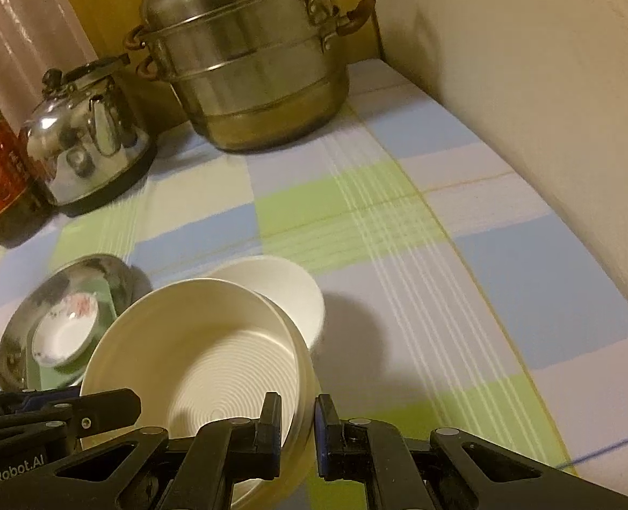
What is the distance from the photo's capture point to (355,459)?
8.7 cm

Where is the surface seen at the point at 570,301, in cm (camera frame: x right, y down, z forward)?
(21.4, 3.2, 28.3)

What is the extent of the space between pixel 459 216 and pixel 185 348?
0.298m

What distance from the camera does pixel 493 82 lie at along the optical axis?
0.402 metres

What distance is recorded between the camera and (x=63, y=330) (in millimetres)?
413

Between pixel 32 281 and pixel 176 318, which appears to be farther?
pixel 32 281

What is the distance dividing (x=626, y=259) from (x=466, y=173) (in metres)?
0.206

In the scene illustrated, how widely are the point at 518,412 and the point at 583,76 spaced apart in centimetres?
27.1

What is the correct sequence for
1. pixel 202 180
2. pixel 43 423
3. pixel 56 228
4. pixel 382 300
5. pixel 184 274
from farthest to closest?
pixel 56 228, pixel 202 180, pixel 184 274, pixel 382 300, pixel 43 423

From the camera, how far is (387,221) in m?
0.401

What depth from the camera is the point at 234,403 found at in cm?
17.1

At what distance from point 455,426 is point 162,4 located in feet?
1.872

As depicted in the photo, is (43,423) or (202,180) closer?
(43,423)

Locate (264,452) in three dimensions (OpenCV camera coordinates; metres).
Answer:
(-0.011, 0.046, 0.085)

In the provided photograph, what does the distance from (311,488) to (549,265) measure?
0.888 ft

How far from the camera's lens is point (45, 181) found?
0.576 metres

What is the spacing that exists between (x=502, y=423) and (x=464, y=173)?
0.284 metres

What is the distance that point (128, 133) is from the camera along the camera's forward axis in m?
0.592

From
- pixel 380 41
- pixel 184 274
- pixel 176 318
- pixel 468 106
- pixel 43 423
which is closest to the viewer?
pixel 43 423

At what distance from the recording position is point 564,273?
30.3 cm

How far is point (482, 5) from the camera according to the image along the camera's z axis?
348 mm

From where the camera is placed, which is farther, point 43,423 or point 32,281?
point 32,281

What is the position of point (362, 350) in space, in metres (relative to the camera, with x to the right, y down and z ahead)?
(0.039, 0.074, 0.305)
